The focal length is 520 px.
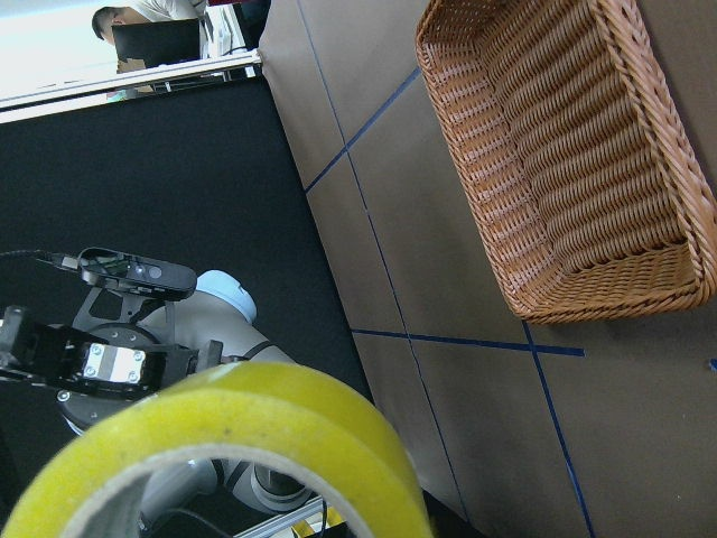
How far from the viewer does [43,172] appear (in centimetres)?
125.3

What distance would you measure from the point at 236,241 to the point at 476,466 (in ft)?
2.668

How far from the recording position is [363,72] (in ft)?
2.840

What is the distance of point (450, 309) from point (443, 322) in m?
0.046

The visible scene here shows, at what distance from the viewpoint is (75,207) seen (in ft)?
4.163

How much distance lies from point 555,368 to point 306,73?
2.651 ft

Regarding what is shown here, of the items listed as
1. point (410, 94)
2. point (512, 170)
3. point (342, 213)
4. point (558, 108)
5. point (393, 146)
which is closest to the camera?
point (558, 108)

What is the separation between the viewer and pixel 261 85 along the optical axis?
1414 mm

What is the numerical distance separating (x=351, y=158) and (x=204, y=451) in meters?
0.958

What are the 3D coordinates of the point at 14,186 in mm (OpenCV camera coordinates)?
(-826, -193, 1234)

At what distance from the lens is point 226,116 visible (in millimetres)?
1383

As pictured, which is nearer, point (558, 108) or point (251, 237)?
point (558, 108)

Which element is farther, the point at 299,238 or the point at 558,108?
the point at 299,238

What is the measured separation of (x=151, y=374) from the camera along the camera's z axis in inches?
14.69

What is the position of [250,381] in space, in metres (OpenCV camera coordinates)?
(-0.024, 0.025, 0.113)

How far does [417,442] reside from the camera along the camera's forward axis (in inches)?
46.96

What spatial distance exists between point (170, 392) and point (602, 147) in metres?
0.451

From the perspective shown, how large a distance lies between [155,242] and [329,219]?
44.9cm

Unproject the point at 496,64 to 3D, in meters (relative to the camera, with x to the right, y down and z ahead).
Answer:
(0.144, -0.214, 0.546)

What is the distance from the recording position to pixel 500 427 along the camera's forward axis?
2.652ft

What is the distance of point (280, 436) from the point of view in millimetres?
105

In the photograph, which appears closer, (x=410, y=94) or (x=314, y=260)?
(x=410, y=94)

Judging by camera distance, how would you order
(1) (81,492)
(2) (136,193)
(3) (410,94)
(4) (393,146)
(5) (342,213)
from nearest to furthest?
(1) (81,492) → (3) (410,94) → (4) (393,146) → (5) (342,213) → (2) (136,193)
